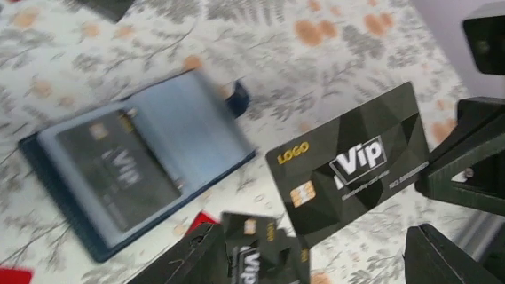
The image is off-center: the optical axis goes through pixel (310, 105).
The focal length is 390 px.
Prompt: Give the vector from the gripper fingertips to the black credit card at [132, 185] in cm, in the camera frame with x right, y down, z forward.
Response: (-13.4, 2.5, 18.8)

